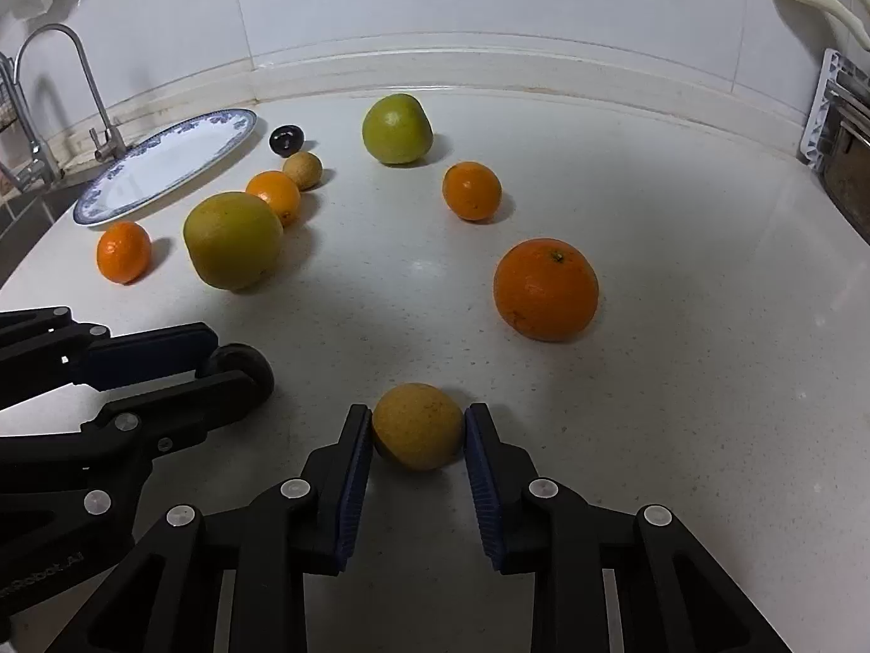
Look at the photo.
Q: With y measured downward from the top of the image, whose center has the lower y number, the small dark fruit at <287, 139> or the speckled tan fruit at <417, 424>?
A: the small dark fruit
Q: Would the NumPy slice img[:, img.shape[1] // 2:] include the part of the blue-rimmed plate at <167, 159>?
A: no
